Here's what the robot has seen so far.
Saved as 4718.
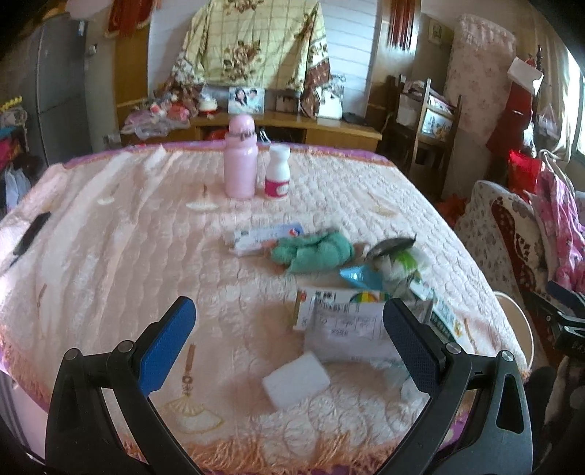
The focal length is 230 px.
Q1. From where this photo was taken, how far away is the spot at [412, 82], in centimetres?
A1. It's about 113.6 cm away.

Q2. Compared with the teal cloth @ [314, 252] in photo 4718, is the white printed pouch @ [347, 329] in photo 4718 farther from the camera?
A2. No

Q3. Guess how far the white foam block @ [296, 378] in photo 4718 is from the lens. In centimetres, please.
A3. About 17.8 cm from the camera.

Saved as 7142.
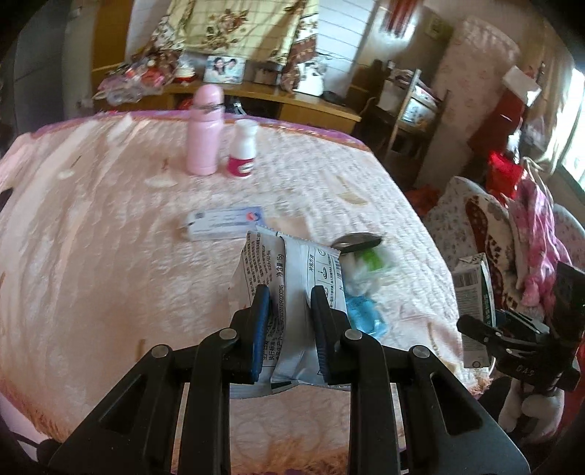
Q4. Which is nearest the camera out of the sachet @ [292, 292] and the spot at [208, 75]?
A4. The sachet @ [292, 292] is nearer.

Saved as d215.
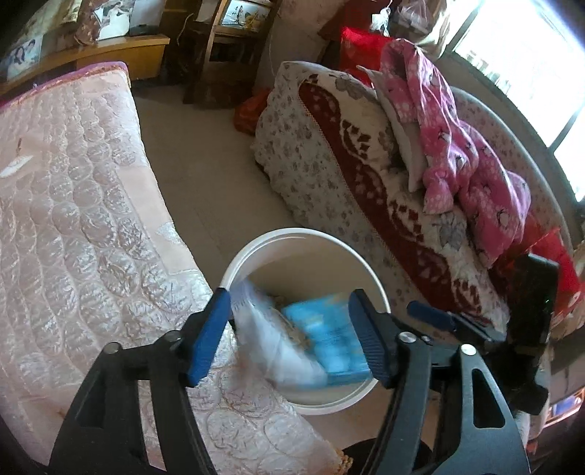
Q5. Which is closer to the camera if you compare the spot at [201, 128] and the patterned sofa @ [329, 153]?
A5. It's the patterned sofa @ [329, 153].

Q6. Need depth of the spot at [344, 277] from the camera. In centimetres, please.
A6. I'd estimate 38.9 cm.

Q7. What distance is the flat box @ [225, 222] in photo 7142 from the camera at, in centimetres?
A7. Around 30.2 cm.

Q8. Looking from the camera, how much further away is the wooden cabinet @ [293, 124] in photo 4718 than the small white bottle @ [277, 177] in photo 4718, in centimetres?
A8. Estimated 90.8 cm.

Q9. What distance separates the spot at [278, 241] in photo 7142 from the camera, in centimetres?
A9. 12.9 cm or so.

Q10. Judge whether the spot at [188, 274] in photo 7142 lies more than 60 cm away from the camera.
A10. No

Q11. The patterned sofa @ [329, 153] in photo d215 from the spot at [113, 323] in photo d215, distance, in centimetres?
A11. Approximately 61.9 cm.

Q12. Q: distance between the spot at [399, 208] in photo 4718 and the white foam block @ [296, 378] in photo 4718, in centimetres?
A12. Estimated: 45.4 cm.

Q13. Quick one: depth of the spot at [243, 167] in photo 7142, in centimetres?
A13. Roughly 38.9 cm.

